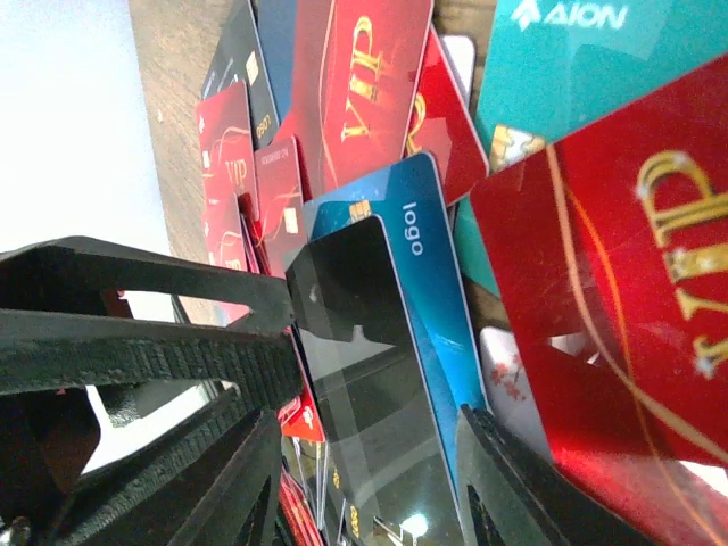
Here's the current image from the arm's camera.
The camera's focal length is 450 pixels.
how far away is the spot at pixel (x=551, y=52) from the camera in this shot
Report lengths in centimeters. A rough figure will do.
I'd say 7 centimeters.
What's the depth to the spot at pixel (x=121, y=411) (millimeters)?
The depth is 148 millimeters.
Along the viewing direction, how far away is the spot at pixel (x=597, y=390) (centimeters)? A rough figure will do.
Estimated at 7 centimeters.
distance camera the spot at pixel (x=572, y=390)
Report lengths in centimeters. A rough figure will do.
About 8 centimeters from the camera.
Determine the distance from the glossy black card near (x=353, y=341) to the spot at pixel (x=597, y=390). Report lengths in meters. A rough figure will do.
Best guess: 0.07 meters.
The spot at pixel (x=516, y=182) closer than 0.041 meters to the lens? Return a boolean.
False
